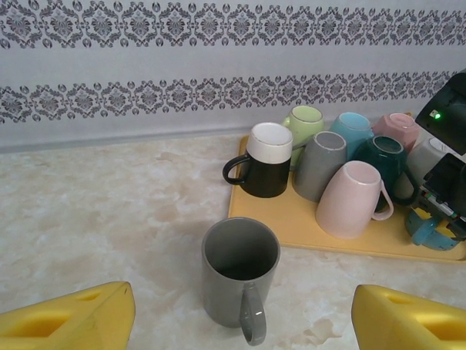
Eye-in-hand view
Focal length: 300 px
1. If this image were projected onto a see-through screen, is the dark green mug at pixel column 385, row 158 on the left or right for viewers behind the screen?
Left.
2. After a pan to centre the dark green mug at pixel column 385, row 158 that stops halfway, on which side of centre does the dark green mug at pixel column 385, row 158 remain, left or right?
Right.
